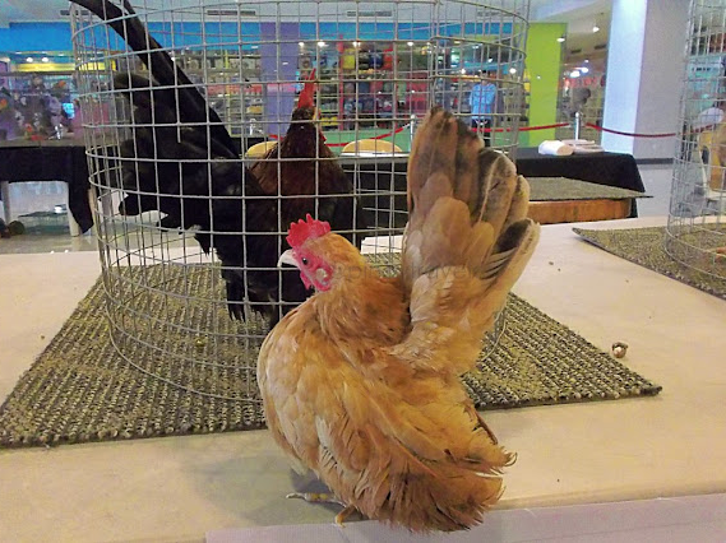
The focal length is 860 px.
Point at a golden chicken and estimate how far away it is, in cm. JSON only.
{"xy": [403, 343], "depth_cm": 57.3}
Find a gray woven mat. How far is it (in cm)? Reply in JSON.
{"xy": [166, 399], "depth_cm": 73.0}
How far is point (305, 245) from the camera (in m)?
0.60
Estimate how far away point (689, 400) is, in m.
0.74
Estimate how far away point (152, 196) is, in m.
0.81
